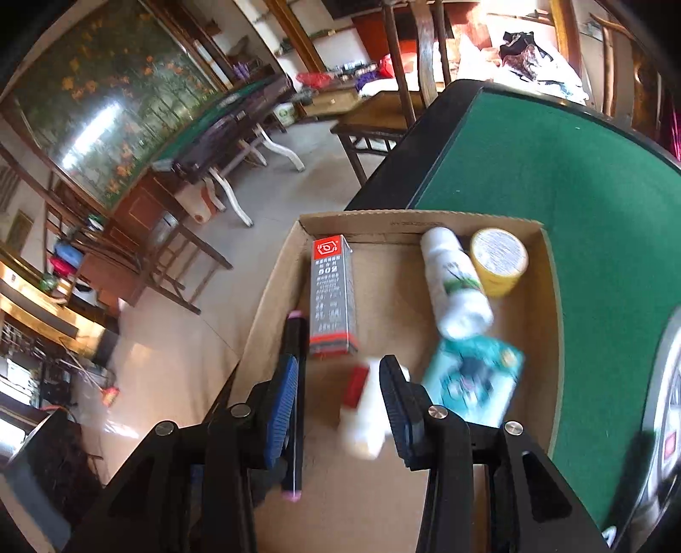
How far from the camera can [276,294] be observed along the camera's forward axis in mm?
209

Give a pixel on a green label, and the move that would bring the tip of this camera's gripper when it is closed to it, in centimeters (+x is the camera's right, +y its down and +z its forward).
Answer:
(455, 285), offset (6.8, -4.2, 1.0)

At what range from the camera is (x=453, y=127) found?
0.895ft

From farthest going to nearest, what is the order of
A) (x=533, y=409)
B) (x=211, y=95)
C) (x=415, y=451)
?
(x=211, y=95), (x=533, y=409), (x=415, y=451)

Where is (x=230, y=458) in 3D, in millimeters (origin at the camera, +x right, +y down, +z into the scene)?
(-28, 43, 54)

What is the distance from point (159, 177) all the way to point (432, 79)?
2371 mm

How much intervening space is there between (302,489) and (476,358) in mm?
152

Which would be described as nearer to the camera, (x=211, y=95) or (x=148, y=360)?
(x=148, y=360)

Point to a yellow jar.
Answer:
(498, 259)

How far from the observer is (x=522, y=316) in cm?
15.1

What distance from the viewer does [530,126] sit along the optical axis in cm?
22.6

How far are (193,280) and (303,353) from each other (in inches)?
69.72

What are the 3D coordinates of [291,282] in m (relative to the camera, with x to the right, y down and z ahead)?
(-0.038, -0.010, 0.222)

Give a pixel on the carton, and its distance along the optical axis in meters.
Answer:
(332, 293), 0.182 meters

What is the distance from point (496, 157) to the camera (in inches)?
8.94

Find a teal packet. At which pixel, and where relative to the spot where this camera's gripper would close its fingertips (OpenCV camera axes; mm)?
[473, 383], offset (79, 15, 3)

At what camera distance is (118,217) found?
1712mm

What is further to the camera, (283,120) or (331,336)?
(283,120)

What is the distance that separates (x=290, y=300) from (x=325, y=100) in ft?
7.660

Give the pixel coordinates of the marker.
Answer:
[294, 353]

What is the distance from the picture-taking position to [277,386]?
9.0cm

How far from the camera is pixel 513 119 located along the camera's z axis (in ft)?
0.799

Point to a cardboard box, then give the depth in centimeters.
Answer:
(549,306), 12.2 centimeters
